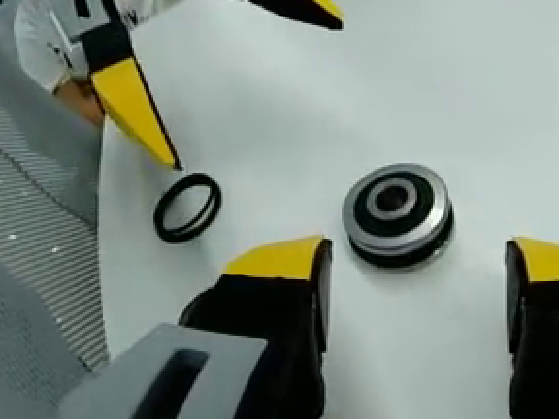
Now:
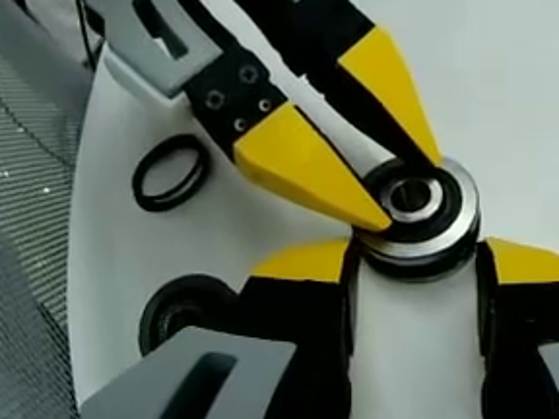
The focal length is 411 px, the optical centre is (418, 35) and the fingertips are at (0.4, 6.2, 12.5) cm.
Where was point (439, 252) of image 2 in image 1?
[417, 241]
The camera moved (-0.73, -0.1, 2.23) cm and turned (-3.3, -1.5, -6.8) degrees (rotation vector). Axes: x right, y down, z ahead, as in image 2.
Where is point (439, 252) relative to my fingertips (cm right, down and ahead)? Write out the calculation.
In image 1: (417, 241)
Lens distortion: large, but it mostly cancels out here
Without the rotation = (417, 241) rotated by (3.3, 1.5, 6.8) degrees = (405, 211)
Shift in y = 211 - 252 = -41 px
Pixels from centre = 211 - 35 = 176 px
Depth = (focal length · move down - pixels from centre · move ahead) / shift = (411 · (-0.1) - 176 · 2.23) / (-41) = (-41.1 - 392.48) / (-41) = -433.58 / (-41) = 10.6 cm
Right of the camera ≈ 0.6 cm
Down from the camera ≈ 6.2 cm
Offset = (right, down, depth) - fingertips = (0.6, 6.2, 10.6) - (0.4, 6.2, 12.5) = (0.2, 0.0, -1.9) cm
Between the fingers? yes
